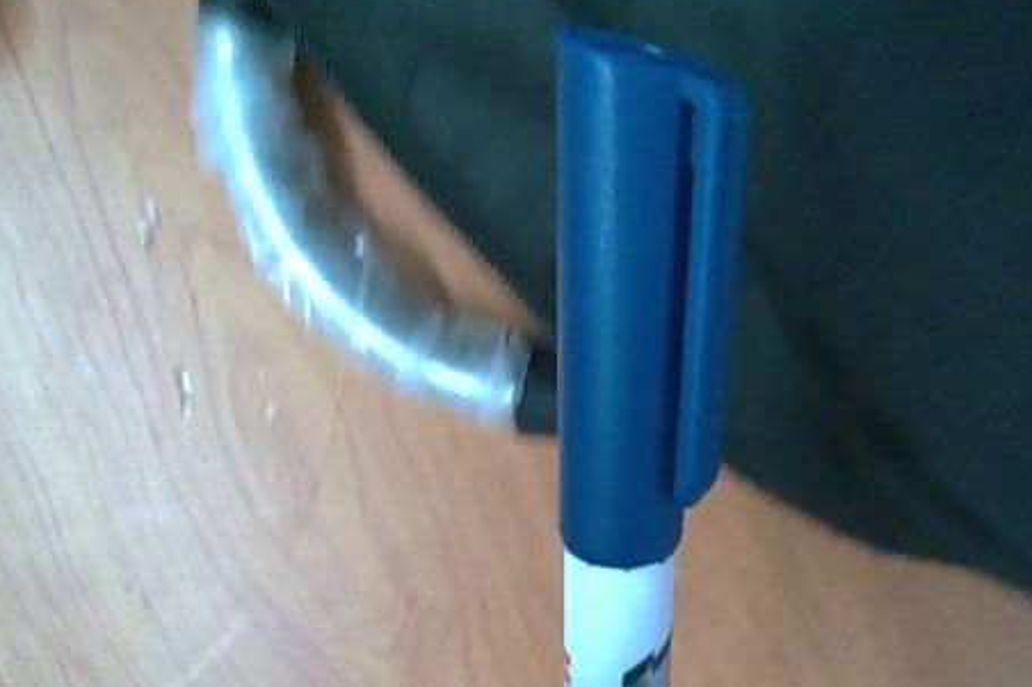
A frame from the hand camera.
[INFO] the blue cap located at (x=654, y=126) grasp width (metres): 0.013
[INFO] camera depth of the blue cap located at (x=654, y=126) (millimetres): 61
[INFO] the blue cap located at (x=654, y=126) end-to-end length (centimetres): 4.0
